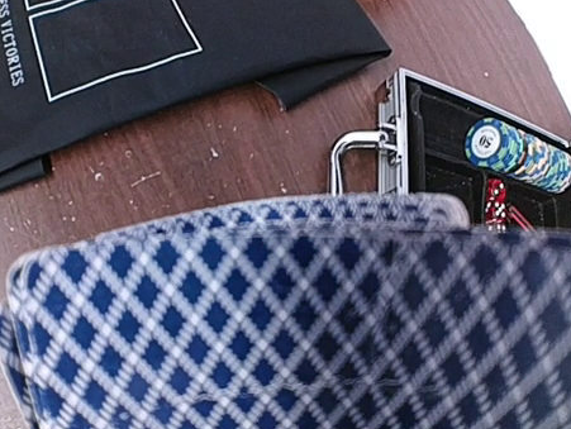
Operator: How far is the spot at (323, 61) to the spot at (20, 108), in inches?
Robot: Approximately 7.6 inches.
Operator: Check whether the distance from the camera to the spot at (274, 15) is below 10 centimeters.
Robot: No.
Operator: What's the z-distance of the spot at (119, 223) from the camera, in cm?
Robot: Approximately 22.2 centimeters.
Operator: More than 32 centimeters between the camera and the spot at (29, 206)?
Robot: No.
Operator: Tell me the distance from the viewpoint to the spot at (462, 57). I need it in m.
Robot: Approximately 0.359 meters.
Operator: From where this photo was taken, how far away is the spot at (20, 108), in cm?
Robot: Approximately 20.6 centimeters.
